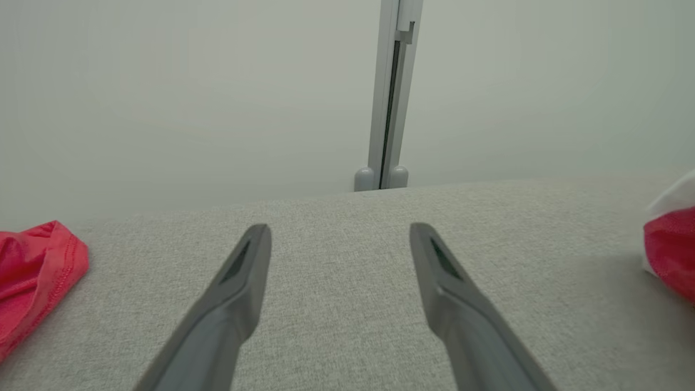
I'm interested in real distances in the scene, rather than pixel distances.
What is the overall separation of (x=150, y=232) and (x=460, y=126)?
1.942 ft

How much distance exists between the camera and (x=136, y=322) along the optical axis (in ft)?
0.668

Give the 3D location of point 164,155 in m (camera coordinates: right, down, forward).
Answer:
(-0.316, -0.068, 0.605)

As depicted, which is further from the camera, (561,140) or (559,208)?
(561,140)

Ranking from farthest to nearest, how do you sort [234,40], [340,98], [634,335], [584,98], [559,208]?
[584,98] > [340,98] > [234,40] > [559,208] > [634,335]

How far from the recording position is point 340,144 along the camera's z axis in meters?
0.668

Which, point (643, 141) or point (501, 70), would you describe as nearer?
point (501, 70)

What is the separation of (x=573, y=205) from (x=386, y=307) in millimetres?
249

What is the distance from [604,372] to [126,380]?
0.251 meters

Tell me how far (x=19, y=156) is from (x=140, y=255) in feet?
1.579

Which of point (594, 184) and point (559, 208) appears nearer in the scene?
point (559, 208)

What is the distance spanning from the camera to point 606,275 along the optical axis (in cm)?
24.8

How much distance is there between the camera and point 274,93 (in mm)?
596

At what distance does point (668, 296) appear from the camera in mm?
229

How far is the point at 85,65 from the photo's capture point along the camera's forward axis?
20.23 inches

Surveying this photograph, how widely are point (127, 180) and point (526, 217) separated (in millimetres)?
626

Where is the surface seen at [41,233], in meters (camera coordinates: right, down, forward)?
(-0.238, 0.029, 0.264)

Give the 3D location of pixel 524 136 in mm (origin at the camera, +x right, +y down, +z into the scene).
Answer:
(381, -126, 749)

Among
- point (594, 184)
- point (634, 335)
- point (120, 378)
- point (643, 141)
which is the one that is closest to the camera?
point (120, 378)

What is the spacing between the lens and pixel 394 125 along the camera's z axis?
2.223 ft

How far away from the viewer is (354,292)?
22.9cm

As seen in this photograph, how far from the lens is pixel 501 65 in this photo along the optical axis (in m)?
0.657

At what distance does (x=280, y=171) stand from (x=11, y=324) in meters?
0.492
